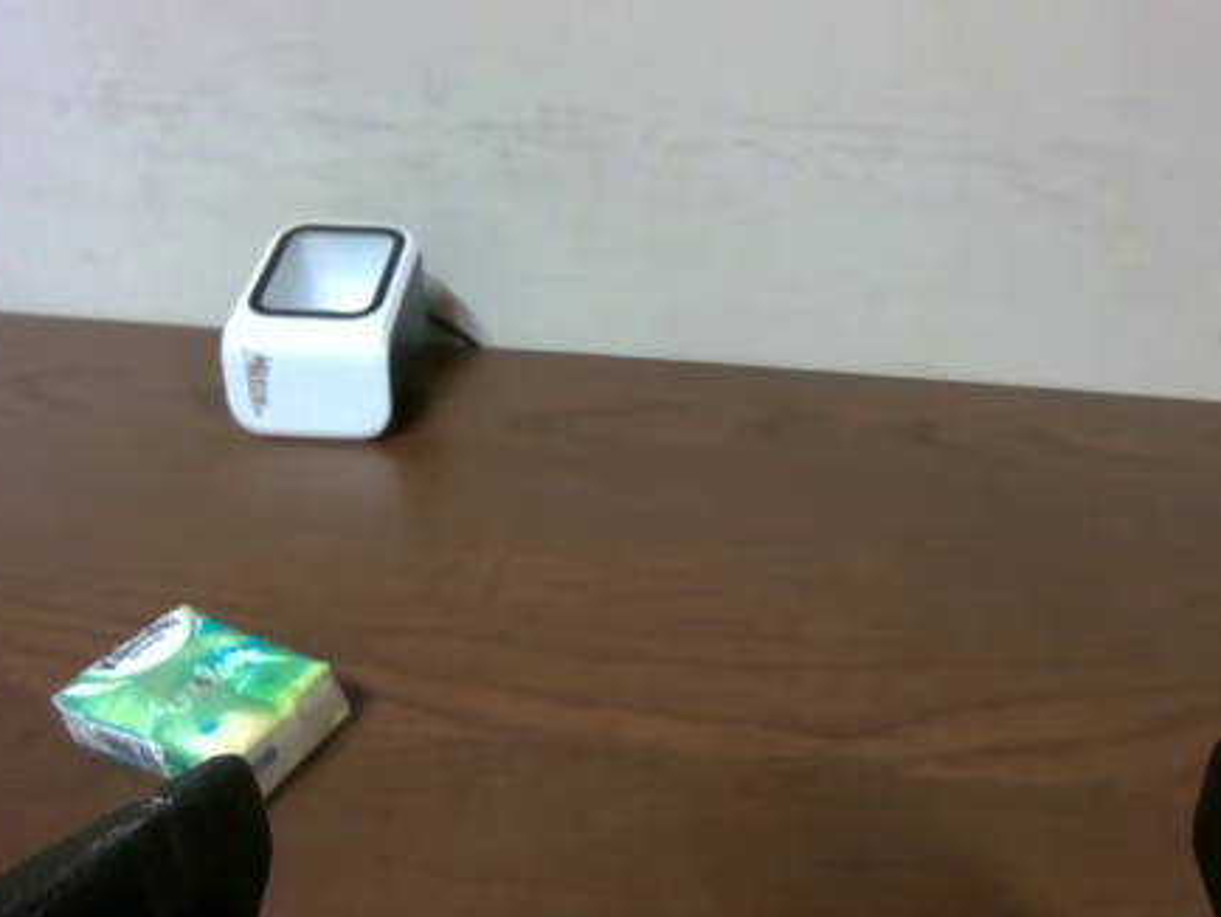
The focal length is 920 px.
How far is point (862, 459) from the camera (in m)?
0.50
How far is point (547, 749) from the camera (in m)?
0.32
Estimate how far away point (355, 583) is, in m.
0.39
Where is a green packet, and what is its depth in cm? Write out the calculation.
Location: (201, 693)
Endpoints: (102, 662), (310, 748)
Size in pixels = sqrt((310 - 102)**2 + (748 - 662)**2) = 225 px
Real size ~ 7.3 cm
Depth = focal length * real size / size in pixels = 920 * 7.3 / 225 = 29.8 cm
